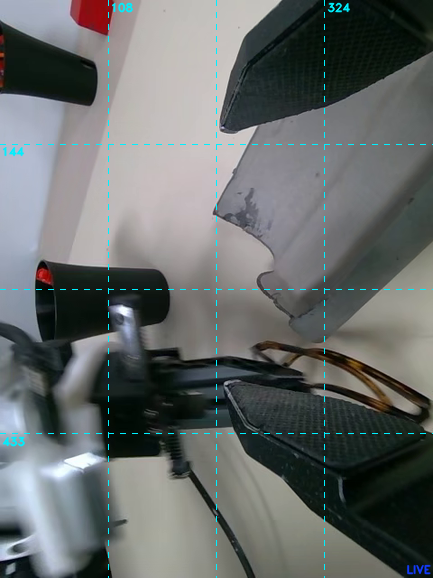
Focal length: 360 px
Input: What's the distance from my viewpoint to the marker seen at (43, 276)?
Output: 324 mm
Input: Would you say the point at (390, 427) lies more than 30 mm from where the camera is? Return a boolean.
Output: true
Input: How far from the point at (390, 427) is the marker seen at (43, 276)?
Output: 322 mm
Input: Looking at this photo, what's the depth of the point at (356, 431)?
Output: 67 mm
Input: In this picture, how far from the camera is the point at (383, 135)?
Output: 183 mm
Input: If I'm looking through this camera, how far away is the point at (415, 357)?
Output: 178 mm
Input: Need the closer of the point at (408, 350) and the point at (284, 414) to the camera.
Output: the point at (284, 414)
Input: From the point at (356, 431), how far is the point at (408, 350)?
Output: 135 mm
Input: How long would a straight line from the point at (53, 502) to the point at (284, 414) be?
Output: 93 mm
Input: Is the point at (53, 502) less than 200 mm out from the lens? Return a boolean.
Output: true
